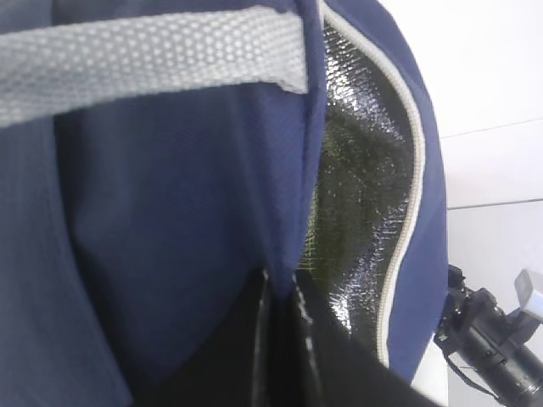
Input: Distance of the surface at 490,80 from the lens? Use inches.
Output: 29.5 in.
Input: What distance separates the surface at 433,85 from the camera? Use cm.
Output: 78.8 cm.
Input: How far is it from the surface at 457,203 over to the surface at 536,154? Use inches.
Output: 9.9 in.
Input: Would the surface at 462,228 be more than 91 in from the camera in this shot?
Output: No.
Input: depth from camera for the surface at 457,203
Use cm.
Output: 110.0 cm.
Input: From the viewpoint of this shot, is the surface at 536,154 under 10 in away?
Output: No.
